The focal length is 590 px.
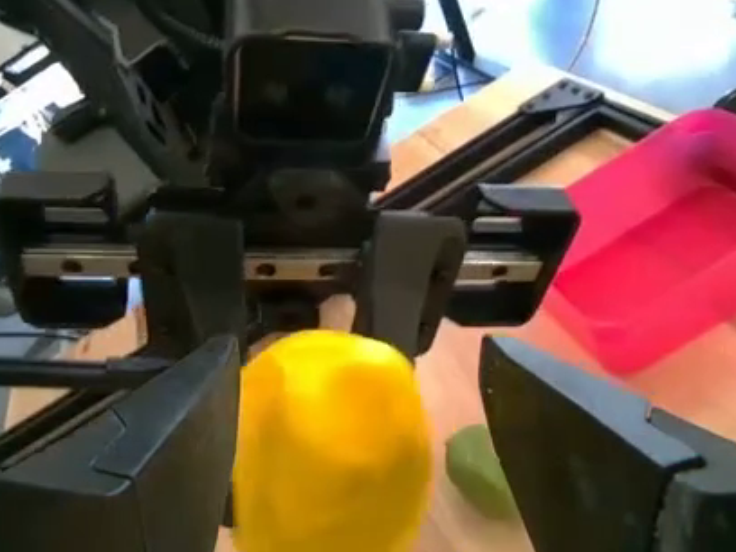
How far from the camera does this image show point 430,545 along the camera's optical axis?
0.377m

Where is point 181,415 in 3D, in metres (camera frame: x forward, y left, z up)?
(0.069, 0.023, -0.017)

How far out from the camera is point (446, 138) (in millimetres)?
695

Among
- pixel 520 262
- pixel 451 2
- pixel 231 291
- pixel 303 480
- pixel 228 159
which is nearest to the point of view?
pixel 303 480

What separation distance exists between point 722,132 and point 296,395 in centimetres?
45.7

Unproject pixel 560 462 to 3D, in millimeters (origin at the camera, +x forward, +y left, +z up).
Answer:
(81, -25, -25)

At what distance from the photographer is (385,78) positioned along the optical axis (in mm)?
163

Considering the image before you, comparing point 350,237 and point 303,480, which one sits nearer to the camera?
point 303,480

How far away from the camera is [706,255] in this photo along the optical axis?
44.3cm

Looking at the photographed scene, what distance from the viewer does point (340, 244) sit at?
193 mm

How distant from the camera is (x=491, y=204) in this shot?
0.629ft

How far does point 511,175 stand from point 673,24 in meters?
2.198

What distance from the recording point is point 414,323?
0.544 feet

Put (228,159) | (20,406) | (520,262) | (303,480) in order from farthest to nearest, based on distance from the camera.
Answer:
1. (20,406)
2. (520,262)
3. (228,159)
4. (303,480)

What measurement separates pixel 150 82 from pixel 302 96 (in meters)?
0.144

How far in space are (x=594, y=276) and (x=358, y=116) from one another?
34.6cm

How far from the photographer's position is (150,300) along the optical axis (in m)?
0.168

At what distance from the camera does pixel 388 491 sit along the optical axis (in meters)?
0.114

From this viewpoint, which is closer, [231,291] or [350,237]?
[231,291]

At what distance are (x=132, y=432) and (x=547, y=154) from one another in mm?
575

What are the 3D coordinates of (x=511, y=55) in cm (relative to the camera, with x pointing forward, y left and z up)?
(265.1, -63.5, 99.2)

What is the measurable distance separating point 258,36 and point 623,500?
5.05 inches

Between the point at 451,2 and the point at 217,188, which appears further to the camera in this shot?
the point at 451,2
